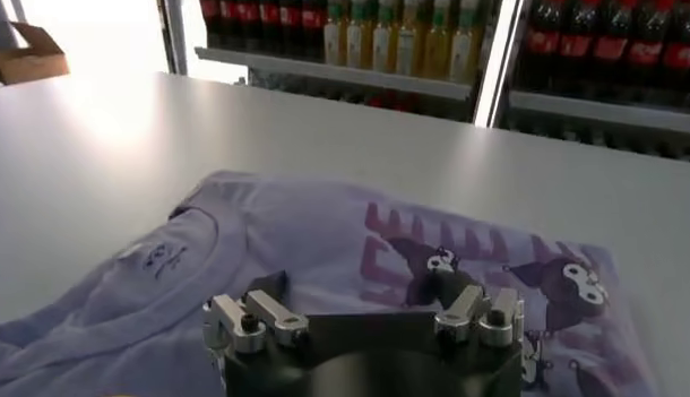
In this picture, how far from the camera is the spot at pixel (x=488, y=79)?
84.0 cm.

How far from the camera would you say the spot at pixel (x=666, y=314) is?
23.2 cm.

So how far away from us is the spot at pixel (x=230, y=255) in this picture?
25.2 cm.

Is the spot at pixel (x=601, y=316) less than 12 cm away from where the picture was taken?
No.

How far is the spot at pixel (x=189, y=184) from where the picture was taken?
34.8 cm.

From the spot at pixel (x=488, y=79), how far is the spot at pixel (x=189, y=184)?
72.5 cm.

